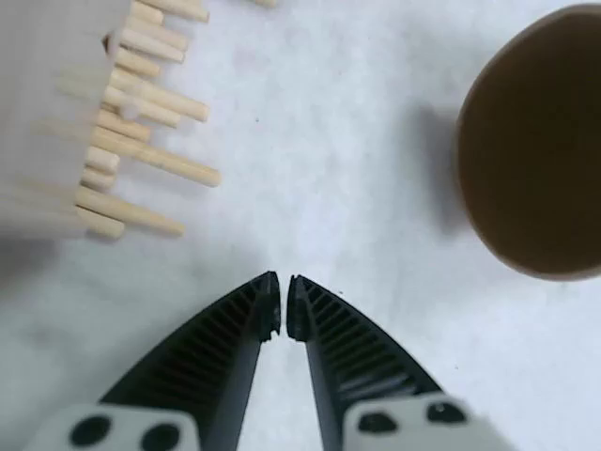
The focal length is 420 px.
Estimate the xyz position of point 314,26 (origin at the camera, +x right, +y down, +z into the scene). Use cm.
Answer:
(0.1, -7.4, 15.7)

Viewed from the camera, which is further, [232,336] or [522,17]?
[522,17]

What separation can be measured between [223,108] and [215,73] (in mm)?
12

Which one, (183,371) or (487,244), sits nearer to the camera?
(183,371)

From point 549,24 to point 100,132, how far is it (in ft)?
0.432

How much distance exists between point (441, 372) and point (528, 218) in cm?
6.9

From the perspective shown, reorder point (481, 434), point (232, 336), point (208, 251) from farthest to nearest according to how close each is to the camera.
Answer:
1. point (208, 251)
2. point (232, 336)
3. point (481, 434)

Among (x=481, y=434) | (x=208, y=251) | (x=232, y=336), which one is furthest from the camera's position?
(x=208, y=251)

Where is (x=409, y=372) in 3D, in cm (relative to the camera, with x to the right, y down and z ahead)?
(2.1, 3.0, 8.8)

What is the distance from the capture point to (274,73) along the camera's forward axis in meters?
0.153

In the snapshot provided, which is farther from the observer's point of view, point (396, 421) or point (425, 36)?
point (425, 36)

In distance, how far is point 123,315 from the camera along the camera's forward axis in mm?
135

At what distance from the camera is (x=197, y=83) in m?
0.146

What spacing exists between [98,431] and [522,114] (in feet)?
0.474

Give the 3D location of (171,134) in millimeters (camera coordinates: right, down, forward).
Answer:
(-47, -31, 142)

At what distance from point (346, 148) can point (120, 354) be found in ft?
0.343

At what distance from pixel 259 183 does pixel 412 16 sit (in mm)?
91

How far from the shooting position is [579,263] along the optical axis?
4.87 inches

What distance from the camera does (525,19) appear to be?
0.604 ft

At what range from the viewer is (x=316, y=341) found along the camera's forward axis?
0.322 ft

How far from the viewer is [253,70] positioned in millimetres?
151

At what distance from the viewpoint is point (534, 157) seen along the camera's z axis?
142 millimetres

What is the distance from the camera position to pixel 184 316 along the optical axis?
0.141 meters
